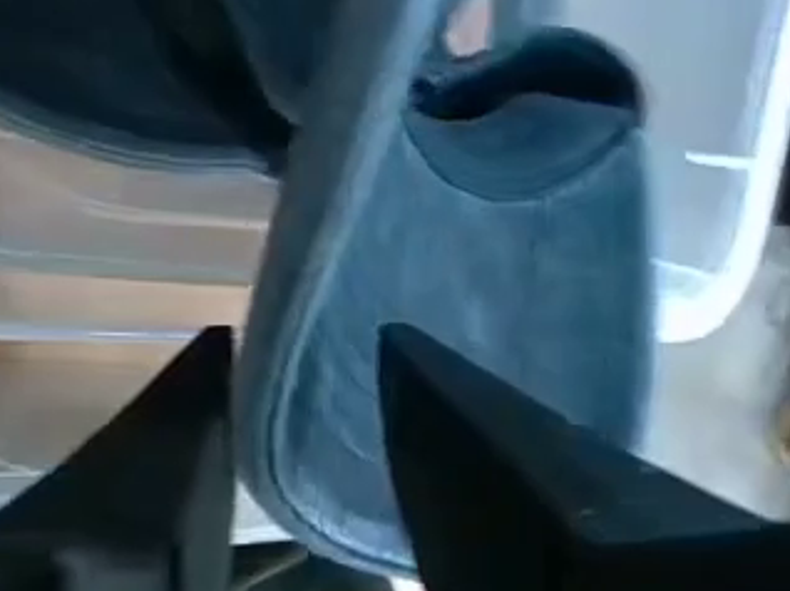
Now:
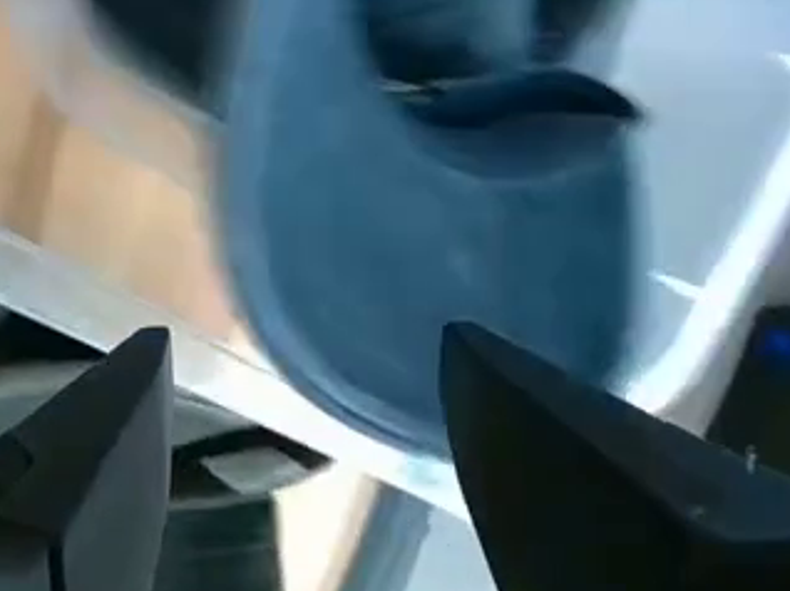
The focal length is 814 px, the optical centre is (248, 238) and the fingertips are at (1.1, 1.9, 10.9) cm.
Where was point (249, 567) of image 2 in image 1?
out of view
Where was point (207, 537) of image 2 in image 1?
[298, 583]
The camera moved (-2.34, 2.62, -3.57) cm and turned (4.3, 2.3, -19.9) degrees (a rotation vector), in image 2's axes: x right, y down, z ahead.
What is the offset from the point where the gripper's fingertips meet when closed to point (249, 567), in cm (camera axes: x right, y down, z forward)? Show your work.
In image 1: out of view, so can't triangulate
Estimated depth: about 30.9 cm
Right of the camera = (x - centre x) * depth / focal length = (249 - 248) * 30.9 / 814 = 0.0 cm
Down from the camera = (y - centre y) * depth / focal length = (567 - 238) * 30.9 / 814 = 12.5 cm
Offset = (right, down, depth) - fingertips = (0.0, 12.5, 30.9) - (1.1, 1.9, 10.9) = (-1.1, 10.6, 20.0) cm
Would the fingertips close on that exact spot? no
